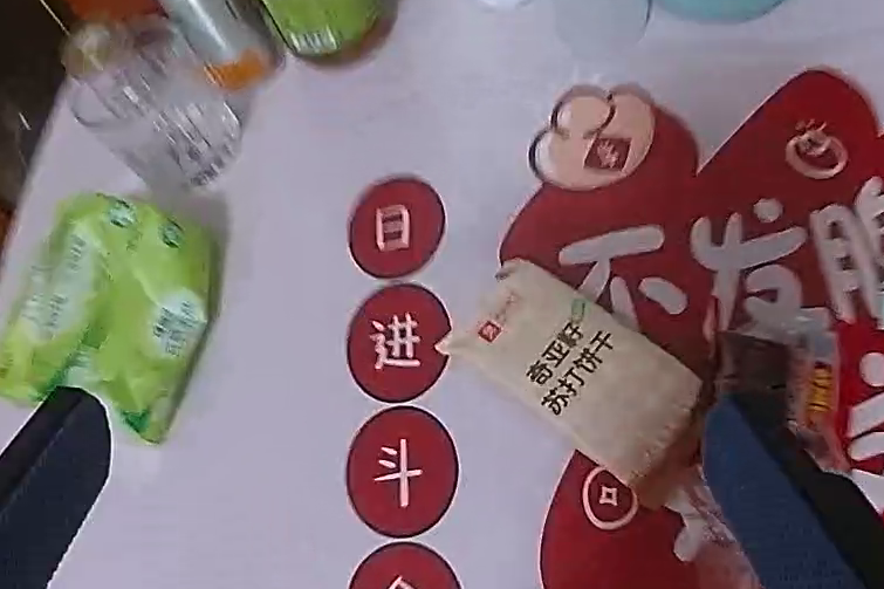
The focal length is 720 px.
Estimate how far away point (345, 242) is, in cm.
39.2
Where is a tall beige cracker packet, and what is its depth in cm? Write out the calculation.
Position in the image: (542, 342)
Edges: (552, 419), (622, 323)
Size in pixels = sqrt((622 - 552)^2 + (419 - 323)^2) = 119 px
Actual size ≈ 5.3 cm
Distance from the camera = focal length * actual size / size in pixels = 720 * 5.3 / 119 = 32.1 cm
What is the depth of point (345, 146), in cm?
42.8
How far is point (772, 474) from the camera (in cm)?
8.4
